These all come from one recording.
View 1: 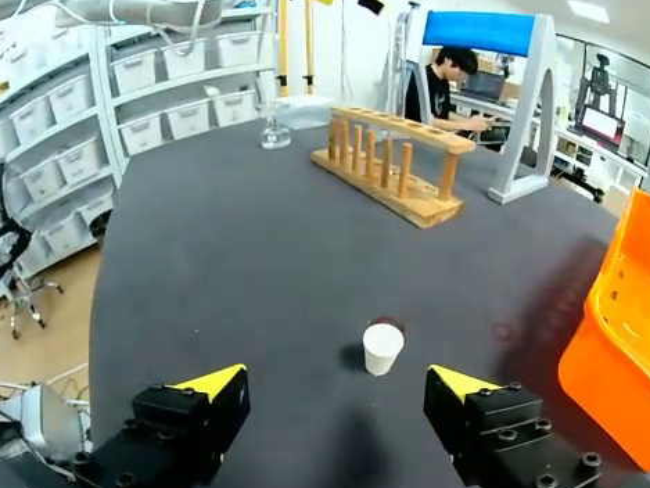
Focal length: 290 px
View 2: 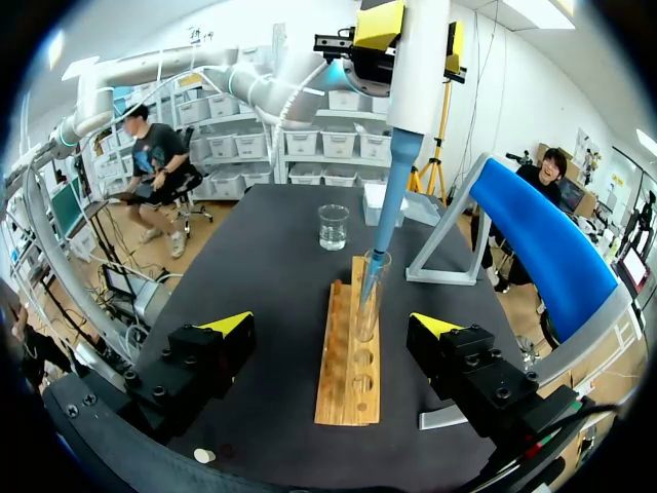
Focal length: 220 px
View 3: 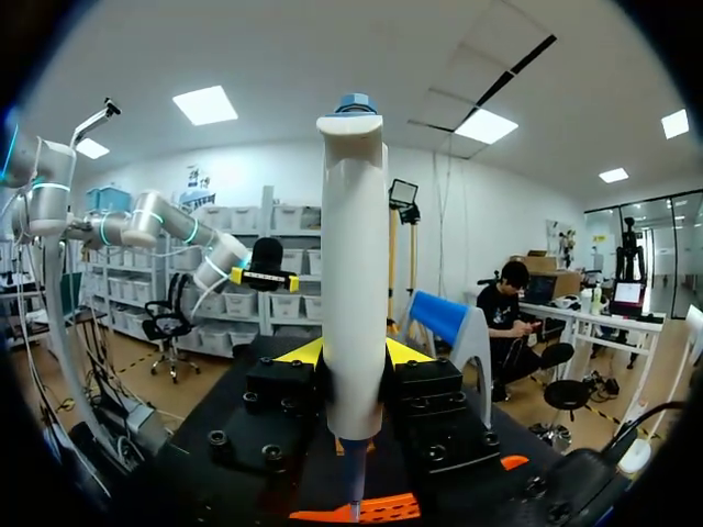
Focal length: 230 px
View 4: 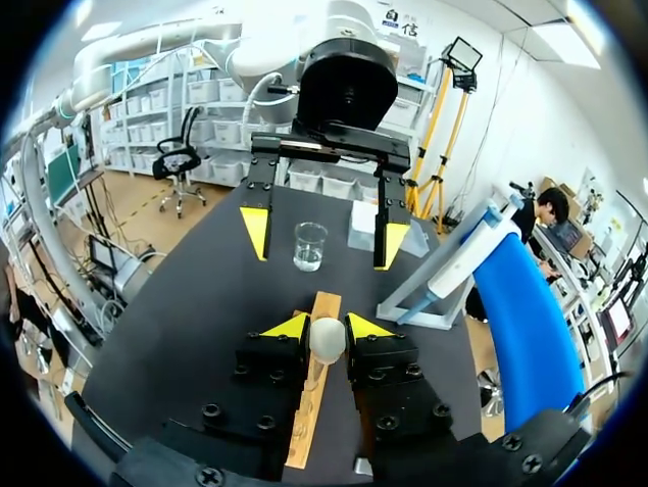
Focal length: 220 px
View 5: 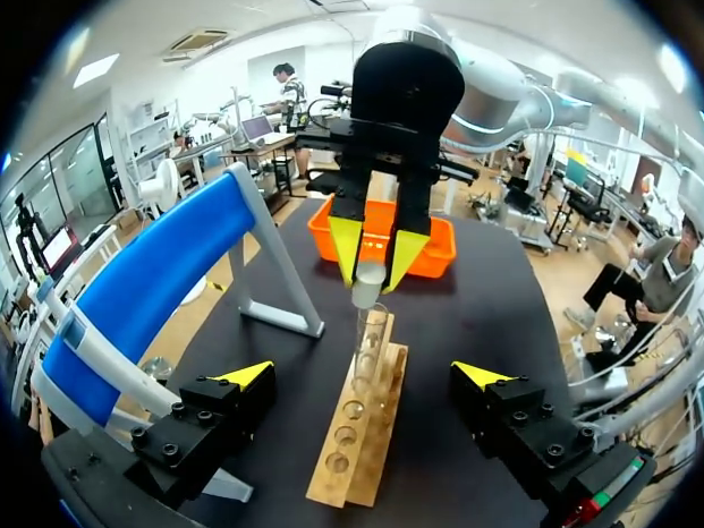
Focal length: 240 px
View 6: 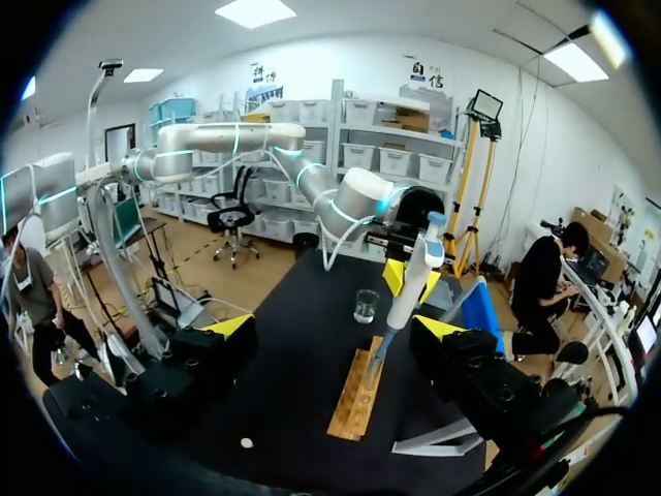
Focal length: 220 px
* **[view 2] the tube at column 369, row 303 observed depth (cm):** 18
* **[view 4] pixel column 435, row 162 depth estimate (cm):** 196
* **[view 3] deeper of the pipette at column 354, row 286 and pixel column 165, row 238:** pixel column 165, row 238
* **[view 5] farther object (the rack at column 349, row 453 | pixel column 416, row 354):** pixel column 416, row 354
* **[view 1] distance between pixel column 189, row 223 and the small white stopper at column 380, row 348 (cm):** 26
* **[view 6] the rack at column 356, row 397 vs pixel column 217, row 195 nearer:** rack at column 356, row 397
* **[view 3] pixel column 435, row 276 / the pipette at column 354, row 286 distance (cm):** 289
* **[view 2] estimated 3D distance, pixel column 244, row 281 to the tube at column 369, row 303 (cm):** 29
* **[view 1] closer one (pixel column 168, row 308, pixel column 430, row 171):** pixel column 168, row 308
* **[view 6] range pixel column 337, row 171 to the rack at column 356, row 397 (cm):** 186
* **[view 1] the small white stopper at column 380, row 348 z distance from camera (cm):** 14
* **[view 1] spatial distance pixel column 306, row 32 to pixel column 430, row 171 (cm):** 202
